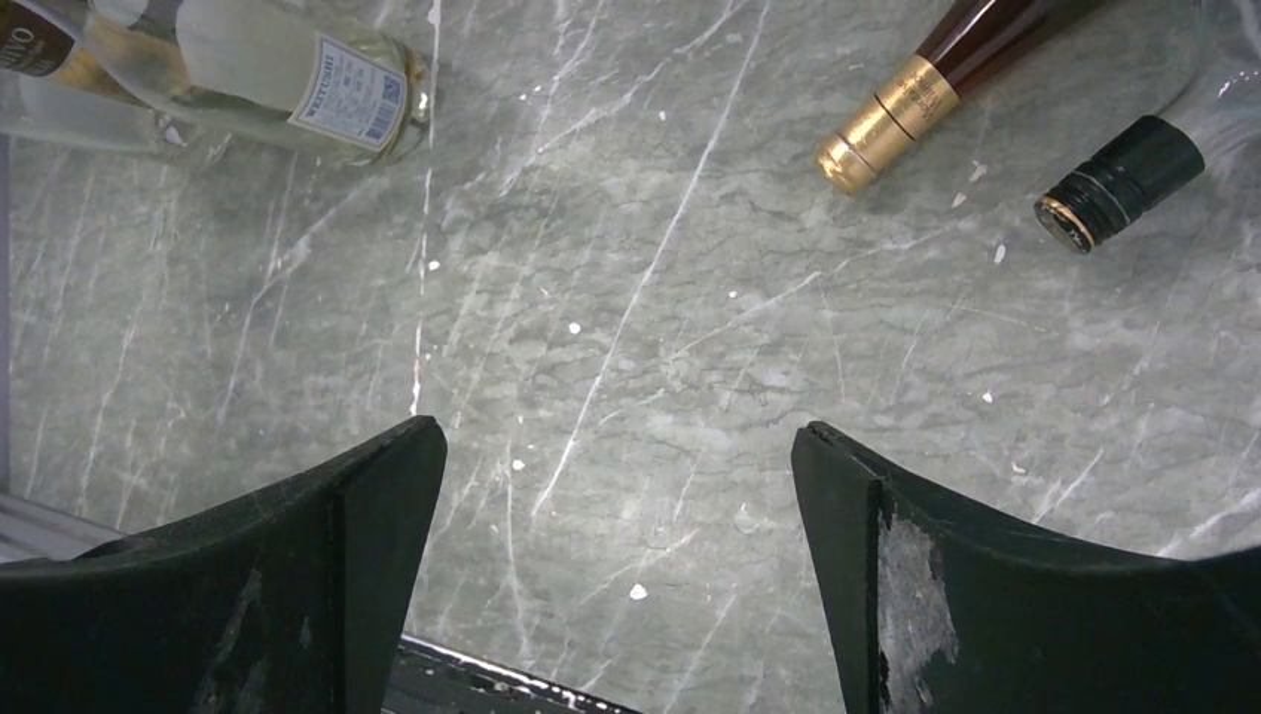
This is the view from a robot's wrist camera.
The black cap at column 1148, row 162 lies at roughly 23.0 cm from the camera.
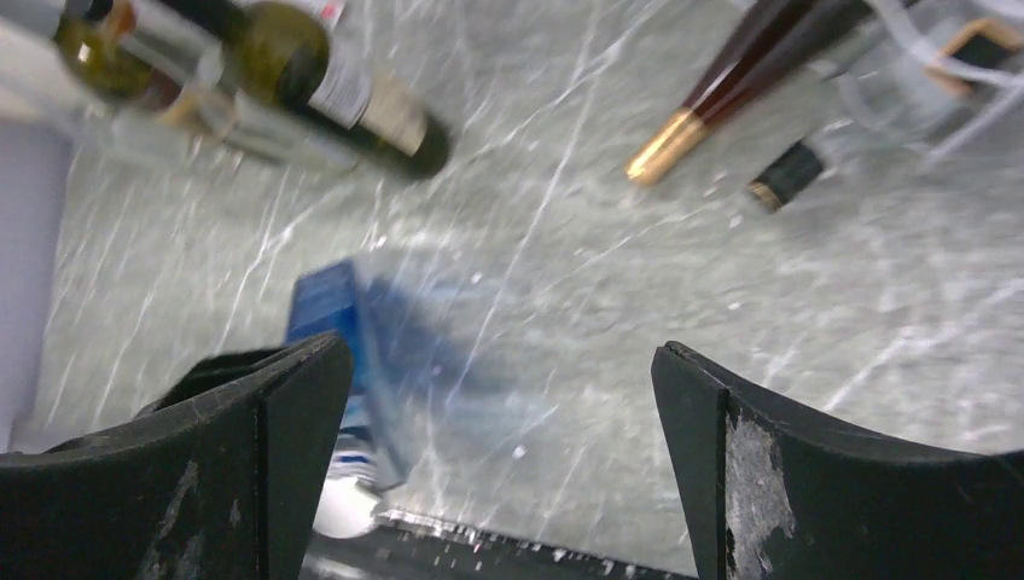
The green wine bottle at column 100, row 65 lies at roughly 39.1 cm from the camera.
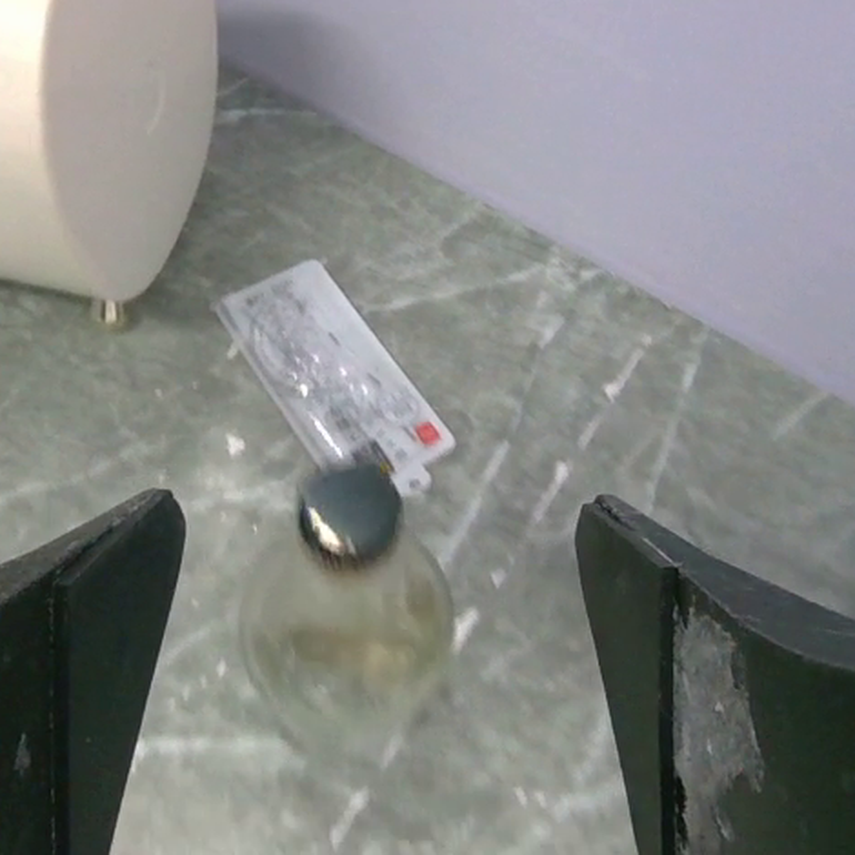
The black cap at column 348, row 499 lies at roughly 21.1 cm from the camera.
